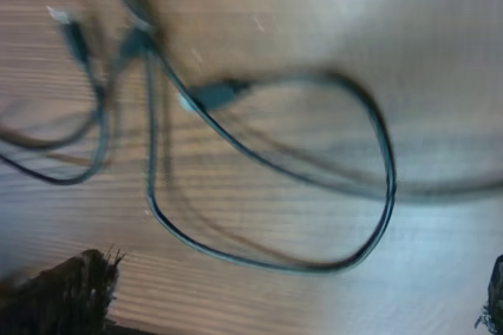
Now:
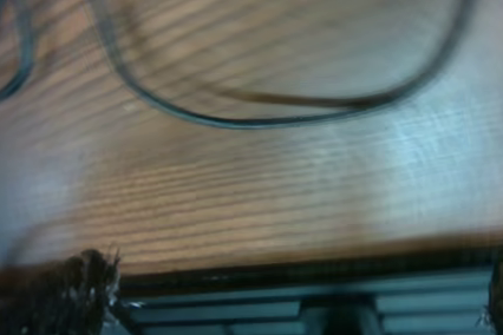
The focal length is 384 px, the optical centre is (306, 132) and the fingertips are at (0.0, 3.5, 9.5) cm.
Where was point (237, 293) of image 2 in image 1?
out of view
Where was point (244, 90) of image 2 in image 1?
[227, 230]
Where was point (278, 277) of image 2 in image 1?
out of view
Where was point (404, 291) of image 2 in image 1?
out of view
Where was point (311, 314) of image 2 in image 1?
out of view
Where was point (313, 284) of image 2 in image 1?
out of view
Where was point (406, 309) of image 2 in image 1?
out of view
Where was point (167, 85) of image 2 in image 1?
[176, 209]
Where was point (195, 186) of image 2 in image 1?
[173, 276]
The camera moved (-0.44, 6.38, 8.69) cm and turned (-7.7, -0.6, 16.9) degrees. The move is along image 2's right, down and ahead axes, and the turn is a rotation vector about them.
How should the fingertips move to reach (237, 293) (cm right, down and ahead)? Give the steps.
Match in image 1: out of view, so can't triangulate
Depth by eye ≈ 24.2 cm
Right of the camera = (x - centre x) × depth / focal length = (237 - 306) × 24.2 / 384 = -4.3 cm
Down from the camera = (y - centre y) × depth / focal length = (293 - 132) × 24.2 / 384 = 10.1 cm
Offset = (right, down, depth) - fingertips = (-4.3, 10.1, 24.2) - (0.0, 3.5, 9.5) = (-4.3, 6.6, 14.7) cm
Between the fingers? no
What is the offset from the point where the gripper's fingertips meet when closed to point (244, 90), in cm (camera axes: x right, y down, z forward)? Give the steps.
Match in image 1: (227, 230)
Lens distortion: small
Without the rotation = (227, 230) rotated by (7.7, 0.6, -16.9) degrees = (257, 195)
Shift in y = 195 - 90 = 105 px
Pixels from centre = 195 - 132 = 63 px
Depth = (focal length × move down - pixels from centre × move ahead) / shift = (384 × 6.38 - 63 × 8.69) / 105 = (2449.92 - 547.47) / 105 = 1902.45 / 105 = 18.1 cm
Right of the camera = (x - centre x) × depth / focal length = (244 - 306) × 18.1 / 384 = -2.9 cm
Down from the camera = (y - centre y) × depth / focal length = (90 - 132) × 18.1 / 384 = -2.0 cm
Offset = (right, down, depth) - fingertips = (-2.9, -2.0, 18.1) - (0.0, 3.5, 9.5) = (-2.9, -5.5, 8.6) cm
Between the fingers? no
